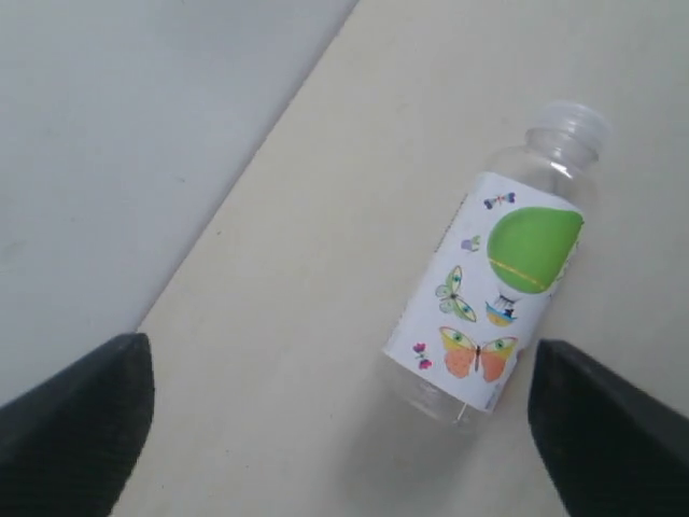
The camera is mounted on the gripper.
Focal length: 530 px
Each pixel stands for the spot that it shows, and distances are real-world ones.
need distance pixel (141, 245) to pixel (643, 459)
Around 349 mm, point to point.
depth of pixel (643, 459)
That's 81 mm.
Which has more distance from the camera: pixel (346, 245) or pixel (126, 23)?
It would be pixel (346, 245).
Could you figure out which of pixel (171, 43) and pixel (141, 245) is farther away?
Pixel (141, 245).
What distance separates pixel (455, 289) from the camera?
Close to 263 mm.
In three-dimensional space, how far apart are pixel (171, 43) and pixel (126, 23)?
roughly 32 mm
